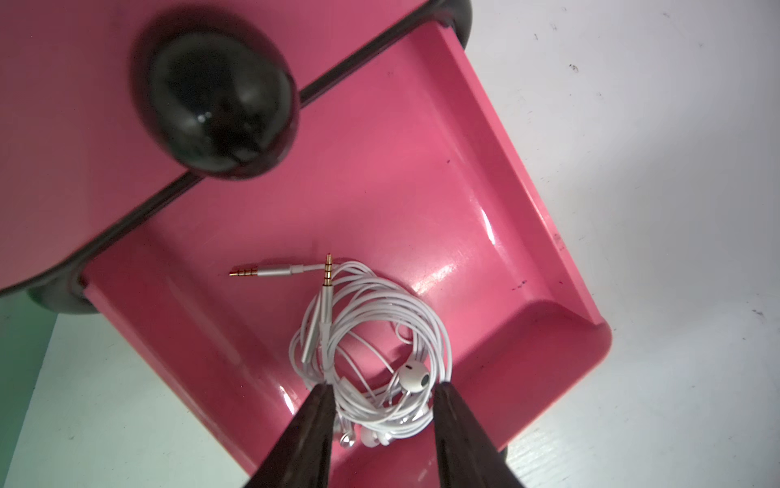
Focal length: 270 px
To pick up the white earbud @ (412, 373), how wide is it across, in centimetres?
About 1.6 cm

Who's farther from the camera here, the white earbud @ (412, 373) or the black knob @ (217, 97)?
The white earbud

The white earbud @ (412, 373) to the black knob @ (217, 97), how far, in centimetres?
About 13.7 cm

